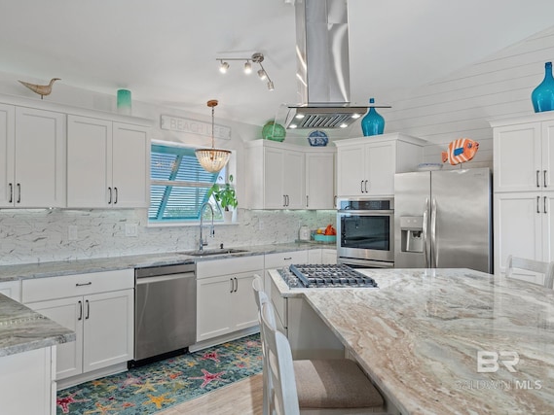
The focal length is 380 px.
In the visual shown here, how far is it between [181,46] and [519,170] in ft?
10.1

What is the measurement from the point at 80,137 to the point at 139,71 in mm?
811

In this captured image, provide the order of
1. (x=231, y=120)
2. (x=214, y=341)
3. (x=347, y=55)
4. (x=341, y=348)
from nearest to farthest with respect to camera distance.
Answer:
1. (x=341, y=348)
2. (x=347, y=55)
3. (x=214, y=341)
4. (x=231, y=120)

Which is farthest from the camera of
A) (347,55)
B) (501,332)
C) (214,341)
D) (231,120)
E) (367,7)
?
(231,120)

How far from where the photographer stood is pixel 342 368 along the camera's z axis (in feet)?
5.55

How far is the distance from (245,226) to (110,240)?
174 centimetres

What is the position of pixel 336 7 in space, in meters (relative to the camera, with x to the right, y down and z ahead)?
(0.40, -1.36, 2.61)

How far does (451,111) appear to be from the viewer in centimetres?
444

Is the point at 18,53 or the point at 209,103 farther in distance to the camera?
the point at 209,103

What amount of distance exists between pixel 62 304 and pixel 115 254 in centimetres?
94

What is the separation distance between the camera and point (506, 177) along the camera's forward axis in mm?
3445

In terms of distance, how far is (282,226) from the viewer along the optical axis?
5346 millimetres

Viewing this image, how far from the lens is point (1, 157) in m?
2.72

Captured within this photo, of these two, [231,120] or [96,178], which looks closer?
[96,178]

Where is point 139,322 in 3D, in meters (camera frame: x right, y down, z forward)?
(-1.17, 0.98, 3.21)

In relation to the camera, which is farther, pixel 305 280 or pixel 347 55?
pixel 347 55

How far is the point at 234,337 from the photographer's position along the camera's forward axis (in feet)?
13.4

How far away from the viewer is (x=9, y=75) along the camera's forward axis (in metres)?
3.07

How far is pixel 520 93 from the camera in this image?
157 inches

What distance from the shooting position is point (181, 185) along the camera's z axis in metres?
4.38

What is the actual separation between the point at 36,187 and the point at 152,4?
1625 mm

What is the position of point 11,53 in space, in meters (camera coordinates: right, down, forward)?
(-2.03, -1.18, 2.86)

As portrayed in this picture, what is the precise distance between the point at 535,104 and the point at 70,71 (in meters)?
4.00
